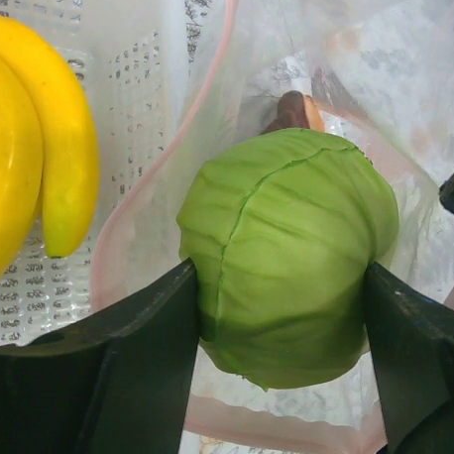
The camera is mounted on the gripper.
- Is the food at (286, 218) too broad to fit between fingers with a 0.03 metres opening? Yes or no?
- yes
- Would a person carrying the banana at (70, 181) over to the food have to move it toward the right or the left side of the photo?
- right
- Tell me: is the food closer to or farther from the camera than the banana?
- closer
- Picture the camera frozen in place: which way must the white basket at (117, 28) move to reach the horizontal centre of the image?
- right
